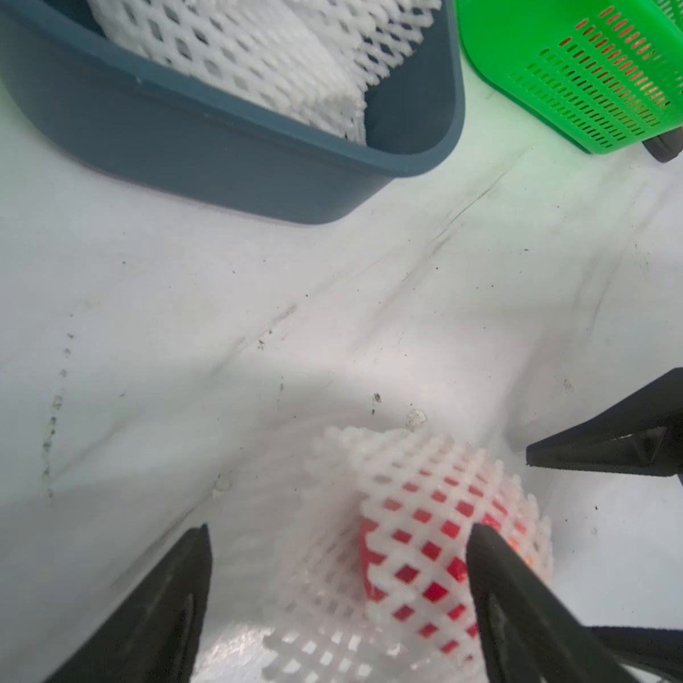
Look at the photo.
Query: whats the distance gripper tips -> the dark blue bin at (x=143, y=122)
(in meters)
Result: Around 0.116 meters
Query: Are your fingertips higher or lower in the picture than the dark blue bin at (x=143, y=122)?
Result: Lower
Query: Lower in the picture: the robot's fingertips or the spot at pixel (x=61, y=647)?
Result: The spot at pixel (x=61, y=647)
